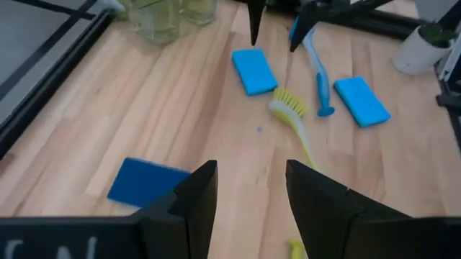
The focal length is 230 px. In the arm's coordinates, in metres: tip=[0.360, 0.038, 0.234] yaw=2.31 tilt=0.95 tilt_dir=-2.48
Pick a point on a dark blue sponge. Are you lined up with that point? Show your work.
Dark blue sponge: pixel (147, 181)
Where the gripper would land if lowered vertically: (223, 247)
Offset right in the image ≈ -0.110 m
Offset up in the image ≈ 0.081 m
Image right, in the arm's axes = (cos(yaw), sin(yaw)) = (cos(2.31), sin(2.31)) = (-0.674, 0.739)
Image up, in the arm's axes = (-sin(yaw), cos(yaw)) = (-0.739, -0.674)
Move = offset right × image right + offset up × image up = -0.110 × (-0.674, 0.739) + 0.081 × (-0.739, -0.674) = (0.014, -0.136) m
Goal = tip + move = (0.360, 0.038) + (0.014, -0.136) = (0.374, -0.098) m
Length of the move = √(0.014² + (-0.136)²) = 0.137 m
Lined up (within 0.02 m)? 0.137 ≥ 0.02, so no
